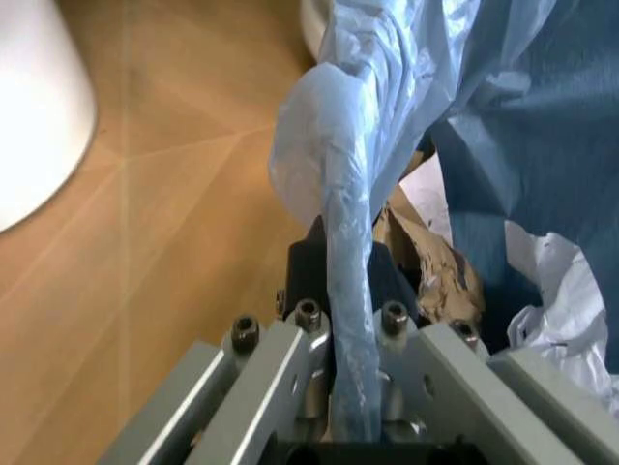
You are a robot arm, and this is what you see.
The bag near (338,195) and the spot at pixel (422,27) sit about 7.4 centimeters from each other.
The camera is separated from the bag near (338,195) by 9.6 centimeters.
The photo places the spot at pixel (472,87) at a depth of 17.0 centimeters.
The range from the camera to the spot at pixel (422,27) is 12.9 centimeters.
